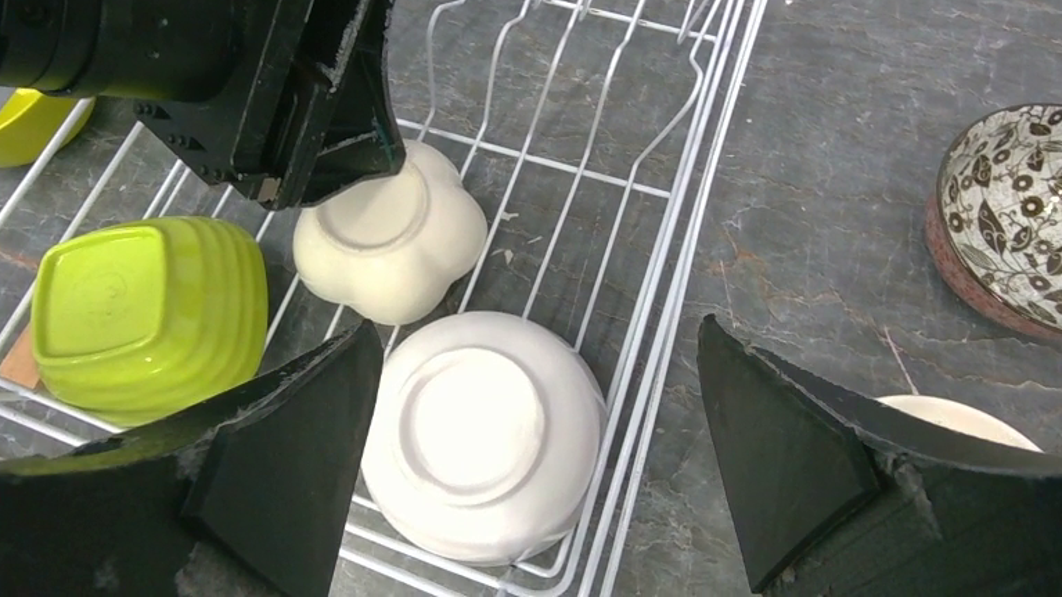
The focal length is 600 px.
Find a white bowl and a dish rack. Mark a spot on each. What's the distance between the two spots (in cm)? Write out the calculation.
White bowl: at (488, 423), depth ≈ 22.7 cm
Dish rack: at (589, 198), depth ≈ 34.4 cm
Offset in the image plane ≈ 10.9 cm
Depth offset = 34.4 - 22.7 = 11.7 cm
Total distance = √(offset in the image plane² + depth offset²) = √(10.9² + 11.7²) = 16.0 cm
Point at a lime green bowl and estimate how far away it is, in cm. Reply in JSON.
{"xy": [148, 298], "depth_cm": 25.8}
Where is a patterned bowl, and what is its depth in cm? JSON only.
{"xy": [1029, 209], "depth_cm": 31.2}
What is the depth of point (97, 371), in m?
0.25
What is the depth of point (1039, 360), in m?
0.30
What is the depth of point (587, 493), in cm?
23.8
